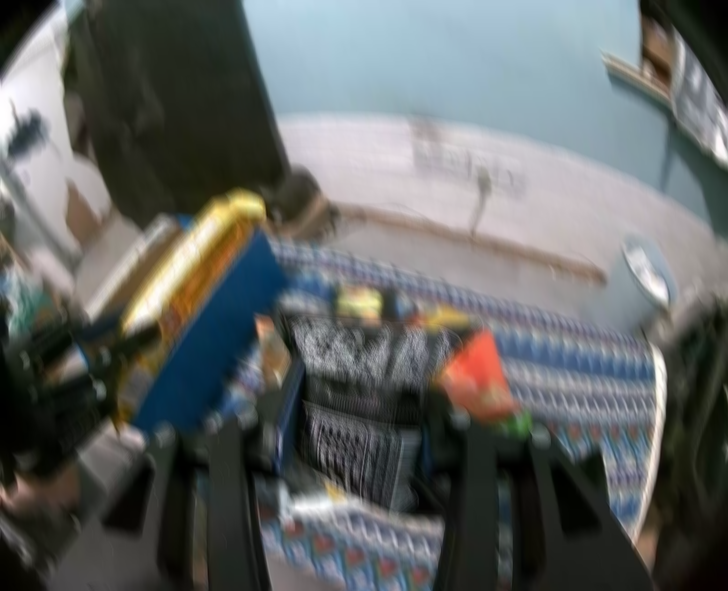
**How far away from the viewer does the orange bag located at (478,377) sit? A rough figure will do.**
0.21 m

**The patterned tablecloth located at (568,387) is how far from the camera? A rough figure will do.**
0.27 m

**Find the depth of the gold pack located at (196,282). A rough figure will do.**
0.19 m

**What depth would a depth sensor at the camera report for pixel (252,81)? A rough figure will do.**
0.68 m

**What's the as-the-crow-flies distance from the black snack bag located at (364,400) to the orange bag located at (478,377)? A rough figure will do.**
0.16 m

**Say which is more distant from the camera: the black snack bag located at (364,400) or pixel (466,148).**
Pixel (466,148)

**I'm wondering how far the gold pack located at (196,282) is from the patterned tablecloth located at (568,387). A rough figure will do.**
0.43 m

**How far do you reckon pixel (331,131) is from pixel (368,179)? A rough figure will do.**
0.21 m

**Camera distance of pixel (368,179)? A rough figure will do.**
0.92 m

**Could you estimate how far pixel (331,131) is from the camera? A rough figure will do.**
0.82 m

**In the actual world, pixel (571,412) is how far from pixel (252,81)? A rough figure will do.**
1.13 m

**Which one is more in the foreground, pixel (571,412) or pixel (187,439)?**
Pixel (187,439)

